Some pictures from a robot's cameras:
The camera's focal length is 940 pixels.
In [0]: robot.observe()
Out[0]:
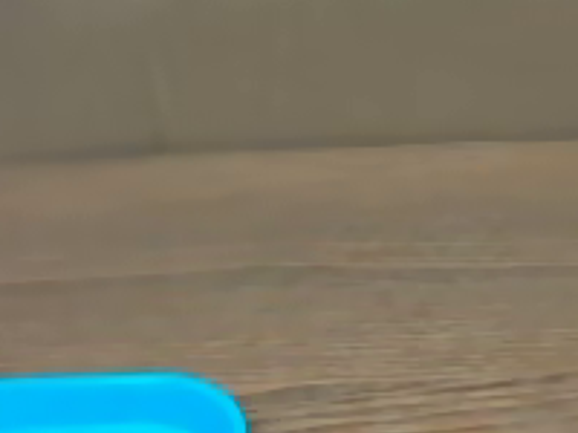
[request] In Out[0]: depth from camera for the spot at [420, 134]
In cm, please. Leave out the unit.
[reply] 61.8
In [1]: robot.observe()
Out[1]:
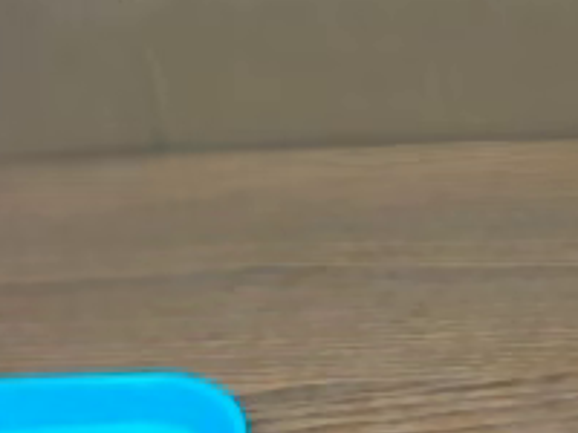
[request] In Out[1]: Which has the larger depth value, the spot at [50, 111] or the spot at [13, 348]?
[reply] spot at [50, 111]
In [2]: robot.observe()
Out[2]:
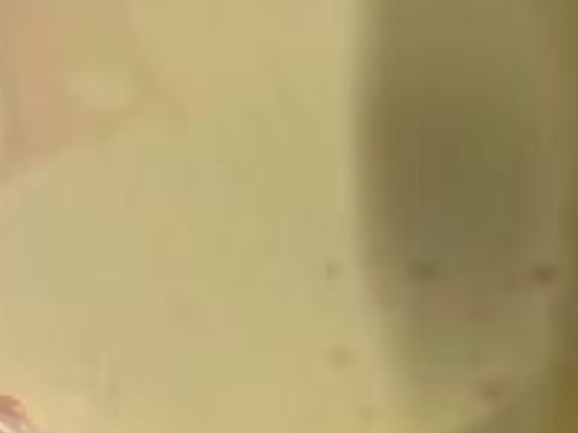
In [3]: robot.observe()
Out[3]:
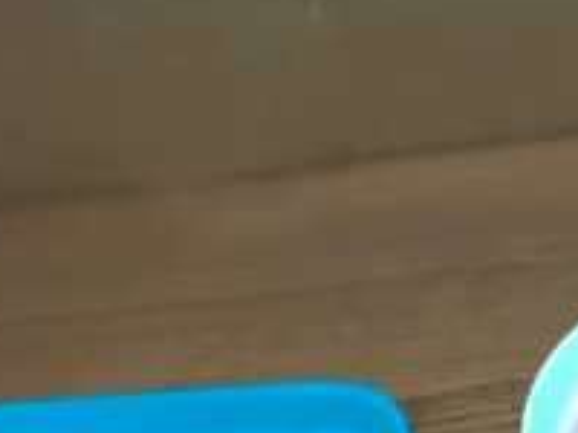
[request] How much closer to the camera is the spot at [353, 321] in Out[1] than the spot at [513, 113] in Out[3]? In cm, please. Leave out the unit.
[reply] 15.9
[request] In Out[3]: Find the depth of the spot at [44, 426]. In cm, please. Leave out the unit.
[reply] 46.4
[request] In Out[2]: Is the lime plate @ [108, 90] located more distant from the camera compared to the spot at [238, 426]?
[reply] no
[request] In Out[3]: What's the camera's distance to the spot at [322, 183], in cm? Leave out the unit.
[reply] 64.1
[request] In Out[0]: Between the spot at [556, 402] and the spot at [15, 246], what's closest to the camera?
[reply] spot at [556, 402]
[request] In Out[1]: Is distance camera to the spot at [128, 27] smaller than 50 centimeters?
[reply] no
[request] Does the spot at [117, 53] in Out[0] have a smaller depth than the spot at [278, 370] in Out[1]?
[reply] no
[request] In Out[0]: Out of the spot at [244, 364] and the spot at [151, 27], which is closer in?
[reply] spot at [244, 364]
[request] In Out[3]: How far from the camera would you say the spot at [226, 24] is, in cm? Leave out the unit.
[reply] 63.3
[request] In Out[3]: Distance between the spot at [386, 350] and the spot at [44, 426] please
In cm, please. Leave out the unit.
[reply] 15.7
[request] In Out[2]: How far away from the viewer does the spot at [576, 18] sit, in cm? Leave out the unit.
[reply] 12.4
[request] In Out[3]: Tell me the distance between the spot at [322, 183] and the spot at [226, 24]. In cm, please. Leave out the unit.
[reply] 12.1
